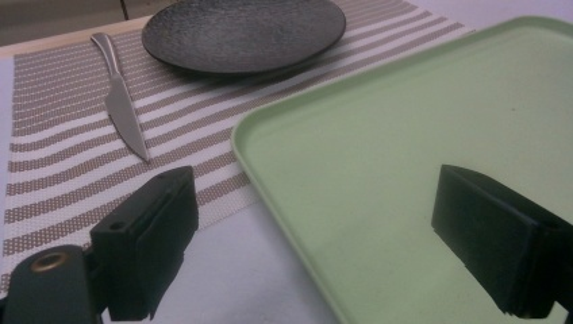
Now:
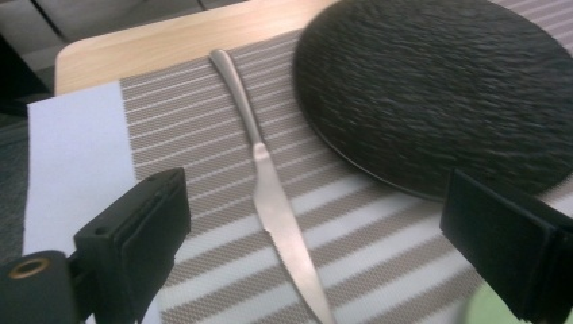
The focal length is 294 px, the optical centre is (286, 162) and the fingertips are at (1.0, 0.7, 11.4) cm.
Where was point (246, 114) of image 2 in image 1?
[112, 62]
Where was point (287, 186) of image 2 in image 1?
[133, 96]
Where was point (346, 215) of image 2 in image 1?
[174, 103]
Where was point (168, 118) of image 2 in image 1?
[50, 71]
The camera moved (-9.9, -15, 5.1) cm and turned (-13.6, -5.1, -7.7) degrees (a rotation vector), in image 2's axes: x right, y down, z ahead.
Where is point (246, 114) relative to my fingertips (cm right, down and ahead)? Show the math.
Same point in image 1: (112, 62)
Lens distortion: small
Corrected for the turn = (112, 62) rotated by (13.6, 5.1, 7.7) degrees = (147, -41)
Shift in y = -41 − 114 = -155 px
Pixels from centre = -41 − 162 = -203 px
Depth = (focal length × move down − pixels from centre × move ahead) ÷ shift = (294 × (-15) − (-203) × 5.1) ÷ (-155) = (-4410 − (-1035.3)) ÷ (-155) = -3374.7 ÷ (-155) = 21.8 cm
Right of the camera = (x − centre x) × depth ÷ focal length = (246 − 286) × 21.8 ÷ 294 = -3.0 cm
Down from the camera = (y − centre y) × depth ÷ focal length = (114 − 162) × 21.8 ÷ 294 = -3.6 cm
Offset = (right, down, depth) − fingertips = (-3.0, -3.6, 21.8) − (1.0, 0.7, 11.4) = (-4.0, -4.3, 10.4) cm
Between the fingers? no
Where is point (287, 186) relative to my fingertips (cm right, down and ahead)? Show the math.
Same point in image 1: (133, 96)
Lens distortion: small
Corrected for the turn = (133, 96) rotated by (13.6, 5.1, 7.7) degrees = (168, 2)
Shift in y = 2 − 186 = -184 px
Pixels from centre = 2 − 162 = -160 px
Depth = (focal length × move down − pixels from centre × move ahead) ÷ shift = (294 × (-15) − (-160) × 5.1) ÷ (-184) = (-4410 − (-816)) ÷ (-184) = -3594 ÷ (-184) = 19.5 cm
Right of the camera = (x − centre x) × depth ÷ focal length = (287 − 286) × 19.5 ÷ 294 = 0.1 cm
Down from the camera = (y − centre y) × depth ÷ focal length = (186 − 162) × 19.5 ÷ 294 = 1.6 cm
Offset = (right, down, depth) − fingertips = (0.1, 1.6, 19.5) − (1.0, 0.7, 11.4) = (-0.9, 0.9, 8.1) cm
Between the fingers? no
